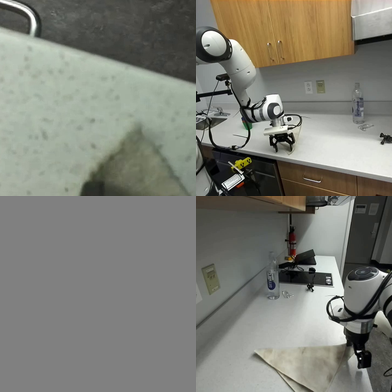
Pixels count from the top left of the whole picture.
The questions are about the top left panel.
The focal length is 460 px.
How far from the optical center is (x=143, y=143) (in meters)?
0.173

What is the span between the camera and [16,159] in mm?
181

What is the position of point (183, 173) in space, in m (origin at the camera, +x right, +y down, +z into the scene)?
(0.032, 0.029, 0.171)

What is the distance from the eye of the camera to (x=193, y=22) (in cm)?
105.3

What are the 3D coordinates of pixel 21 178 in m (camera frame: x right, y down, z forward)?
(-0.030, 0.032, 0.182)

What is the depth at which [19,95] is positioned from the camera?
0.589 ft

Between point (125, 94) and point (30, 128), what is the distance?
39 millimetres

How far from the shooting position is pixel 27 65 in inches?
7.03

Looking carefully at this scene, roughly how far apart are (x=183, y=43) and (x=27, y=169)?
3.018ft

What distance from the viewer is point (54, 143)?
0.586ft

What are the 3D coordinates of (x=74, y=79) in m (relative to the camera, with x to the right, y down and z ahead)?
(-0.009, -0.007, 0.176)

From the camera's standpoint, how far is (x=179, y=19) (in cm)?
106.0

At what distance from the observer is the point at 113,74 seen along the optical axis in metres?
0.174

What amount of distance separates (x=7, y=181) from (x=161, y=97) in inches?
2.71

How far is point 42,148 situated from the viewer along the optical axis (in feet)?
0.589

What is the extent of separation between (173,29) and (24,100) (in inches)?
36.23

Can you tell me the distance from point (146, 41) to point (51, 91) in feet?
3.010
